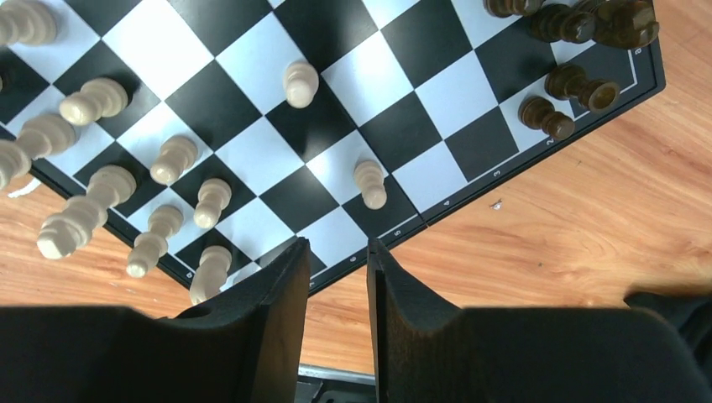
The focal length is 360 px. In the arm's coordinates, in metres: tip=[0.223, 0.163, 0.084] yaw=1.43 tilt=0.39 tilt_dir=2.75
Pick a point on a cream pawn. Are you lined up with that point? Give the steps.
Cream pawn: at (371, 183)
Where the gripper would land: (331, 190)
Offset right in the image ≈ 0.018 m
Offset up in the image ≈ 0.013 m
Image right, in the arm's axes = (cos(yaw), sin(yaw)) = (cos(1.43), sin(1.43)) = (0.140, 0.990)
Image up, in the arm's axes = (-sin(yaw), cos(yaw)) = (-0.990, 0.140)
Move = offset right · image right + offset up · image up = 0.018 · (0.140, 0.990) + 0.013 · (-0.990, 0.140) = (-0.010, 0.020) m
Target = tip + move = (0.223, 0.163) + (-0.010, 0.020) = (0.213, 0.183) m
Distance to move = √((-0.010)² + 0.020²) = 0.022 m
Lined up (within 0.02 m)? 0.022 ≥ 0.02, so no
